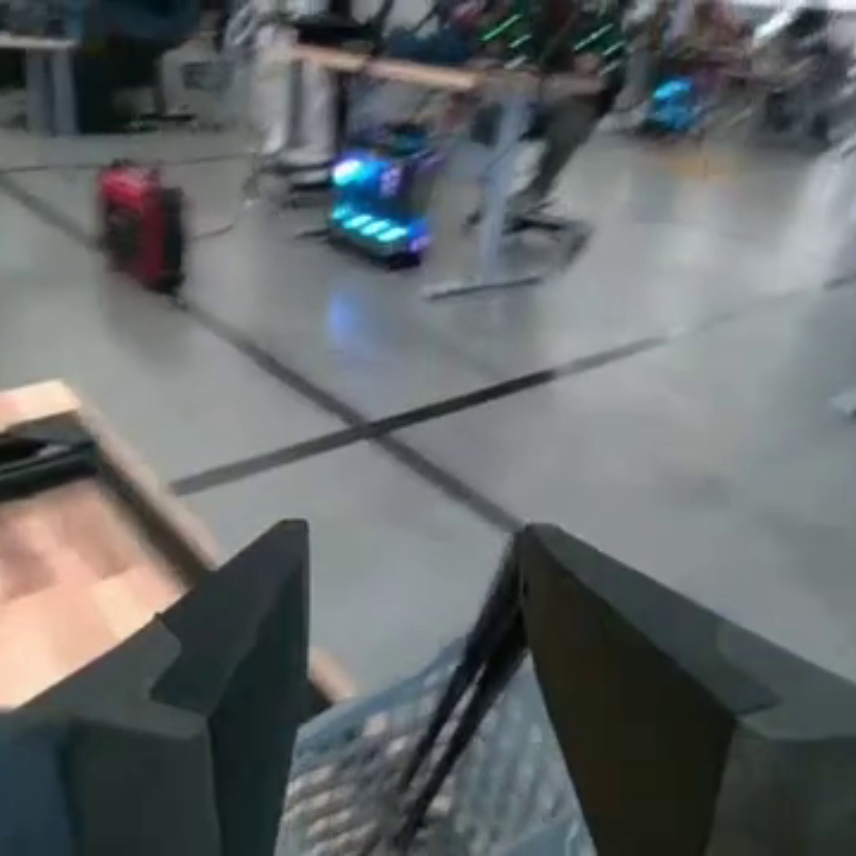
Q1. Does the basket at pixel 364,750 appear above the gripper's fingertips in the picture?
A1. No.

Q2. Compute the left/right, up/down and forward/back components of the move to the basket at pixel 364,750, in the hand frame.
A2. Roughly 5 mm to the left, 162 mm down and 133 mm forward.

